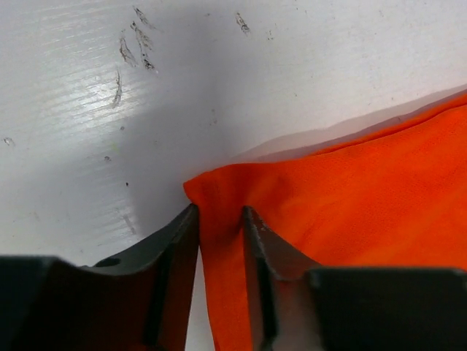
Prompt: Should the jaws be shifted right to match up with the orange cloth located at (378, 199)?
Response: yep

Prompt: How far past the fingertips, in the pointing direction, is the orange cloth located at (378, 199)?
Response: about 0.020 m

